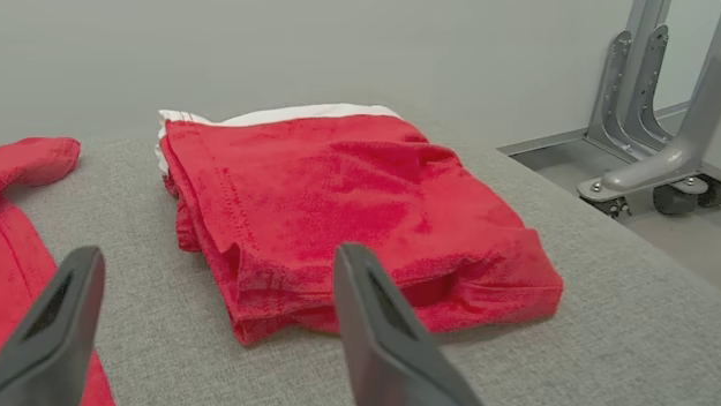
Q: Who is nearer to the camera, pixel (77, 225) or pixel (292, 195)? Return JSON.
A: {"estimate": "pixel (292, 195)"}
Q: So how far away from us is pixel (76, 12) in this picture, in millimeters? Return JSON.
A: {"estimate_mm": 575}
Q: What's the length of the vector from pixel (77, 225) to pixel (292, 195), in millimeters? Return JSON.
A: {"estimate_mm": 131}
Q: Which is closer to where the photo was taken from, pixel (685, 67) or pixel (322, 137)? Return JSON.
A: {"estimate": "pixel (322, 137)"}
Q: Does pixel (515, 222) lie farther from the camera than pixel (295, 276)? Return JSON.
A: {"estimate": true}
